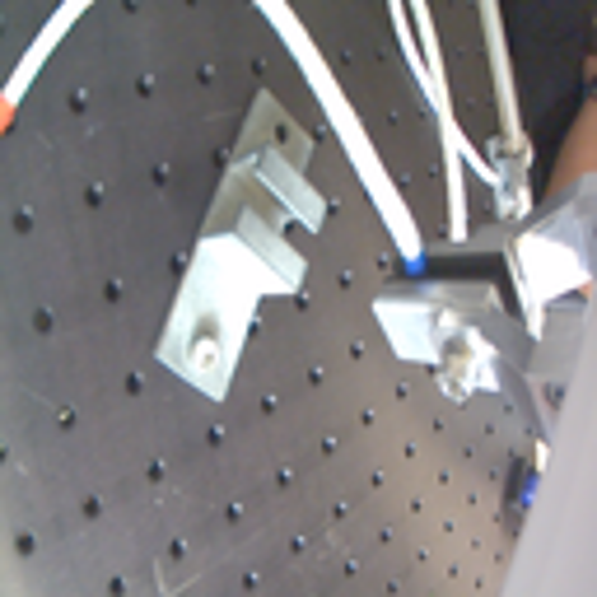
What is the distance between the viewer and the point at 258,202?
18.5 centimetres

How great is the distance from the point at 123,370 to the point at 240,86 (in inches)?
3.61

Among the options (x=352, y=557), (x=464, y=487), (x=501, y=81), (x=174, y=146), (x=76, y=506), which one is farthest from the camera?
(x=501, y=81)

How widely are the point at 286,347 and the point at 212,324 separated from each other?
3.6 centimetres

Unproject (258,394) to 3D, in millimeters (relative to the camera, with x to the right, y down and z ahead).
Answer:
(-14, 27, 190)

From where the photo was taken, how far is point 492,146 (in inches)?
11.26

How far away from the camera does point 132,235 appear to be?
161 mm

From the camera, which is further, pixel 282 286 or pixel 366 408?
pixel 366 408

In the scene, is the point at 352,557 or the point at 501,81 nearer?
the point at 352,557

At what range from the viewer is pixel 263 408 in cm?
19.4

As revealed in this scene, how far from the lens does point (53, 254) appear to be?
145mm

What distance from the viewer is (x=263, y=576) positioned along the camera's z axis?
0.627ft

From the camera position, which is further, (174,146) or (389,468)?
(389,468)

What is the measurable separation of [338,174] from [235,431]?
3.68 inches

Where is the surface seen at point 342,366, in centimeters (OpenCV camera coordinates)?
(2.1, 2.1, 21.5)

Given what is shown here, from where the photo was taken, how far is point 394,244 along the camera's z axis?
0.23 metres

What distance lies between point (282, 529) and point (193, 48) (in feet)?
0.48

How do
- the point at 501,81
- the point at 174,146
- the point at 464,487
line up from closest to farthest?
the point at 174,146 < the point at 464,487 < the point at 501,81

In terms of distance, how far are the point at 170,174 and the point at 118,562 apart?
0.10 meters

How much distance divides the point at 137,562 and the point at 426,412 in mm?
155

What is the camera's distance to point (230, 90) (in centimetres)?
18.3

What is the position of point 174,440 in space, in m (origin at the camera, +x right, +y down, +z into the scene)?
(-0.043, 0.037, 0.170)

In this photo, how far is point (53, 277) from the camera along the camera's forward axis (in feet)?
0.48
